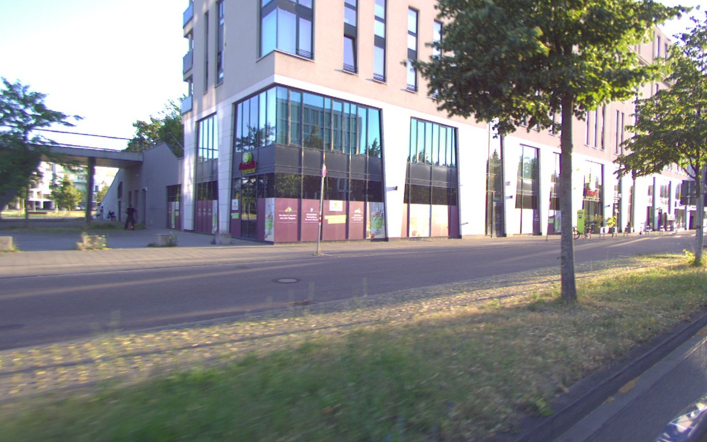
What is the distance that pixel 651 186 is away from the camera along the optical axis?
166ft

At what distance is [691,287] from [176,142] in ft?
98.8

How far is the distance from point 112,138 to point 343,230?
2589cm

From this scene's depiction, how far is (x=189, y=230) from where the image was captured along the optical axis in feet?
86.4

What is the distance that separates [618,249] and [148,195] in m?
34.2

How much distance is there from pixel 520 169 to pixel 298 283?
25585 mm

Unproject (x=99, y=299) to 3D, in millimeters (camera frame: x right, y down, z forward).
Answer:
(-4558, 1354, 7350)

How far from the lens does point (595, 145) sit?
1541 inches

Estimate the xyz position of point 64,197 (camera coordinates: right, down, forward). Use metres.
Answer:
(-48.27, -3.81, 68.18)

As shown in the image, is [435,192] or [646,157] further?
[435,192]

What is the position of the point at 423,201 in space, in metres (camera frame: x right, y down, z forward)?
(4.10, -1.12, 23.88)

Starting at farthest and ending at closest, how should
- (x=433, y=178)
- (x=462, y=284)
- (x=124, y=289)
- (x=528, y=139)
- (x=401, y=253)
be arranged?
(x=528, y=139)
(x=433, y=178)
(x=401, y=253)
(x=462, y=284)
(x=124, y=289)

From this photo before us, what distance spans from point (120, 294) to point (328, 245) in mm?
10762

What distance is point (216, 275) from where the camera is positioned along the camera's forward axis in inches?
398

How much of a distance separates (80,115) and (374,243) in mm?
23726

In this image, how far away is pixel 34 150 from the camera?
26.8 metres

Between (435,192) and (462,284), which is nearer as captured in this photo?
(462,284)

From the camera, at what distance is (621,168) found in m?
13.5

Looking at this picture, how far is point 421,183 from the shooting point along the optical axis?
23.7 meters

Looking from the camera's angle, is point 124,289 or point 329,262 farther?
point 329,262

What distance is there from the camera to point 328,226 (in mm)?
19654

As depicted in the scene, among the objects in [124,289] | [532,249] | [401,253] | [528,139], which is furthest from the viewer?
[528,139]

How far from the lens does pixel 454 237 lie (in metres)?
25.9
